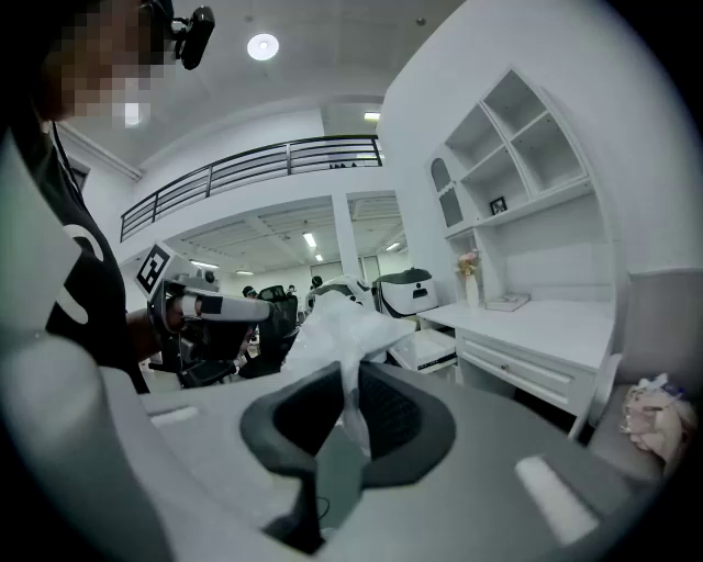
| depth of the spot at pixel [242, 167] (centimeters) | 230 |
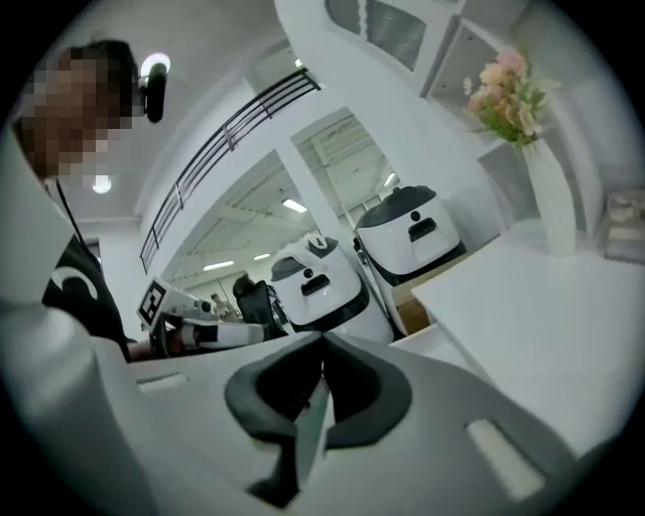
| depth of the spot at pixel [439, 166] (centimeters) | 74 |
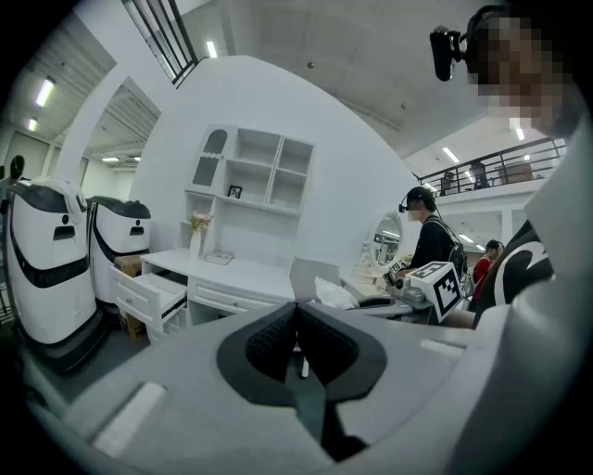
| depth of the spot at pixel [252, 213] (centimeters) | 131 |
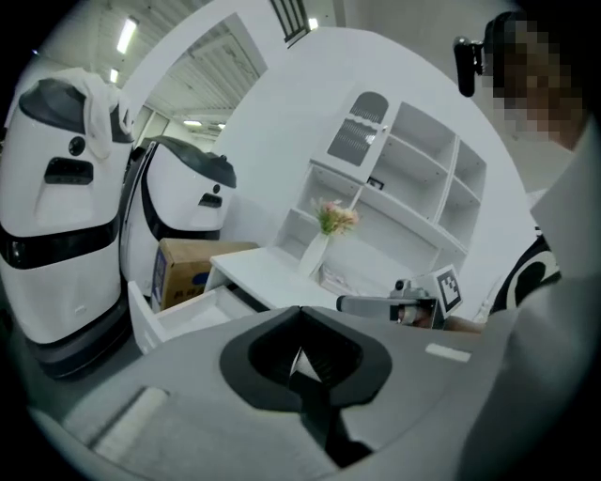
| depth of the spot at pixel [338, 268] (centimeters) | 91 |
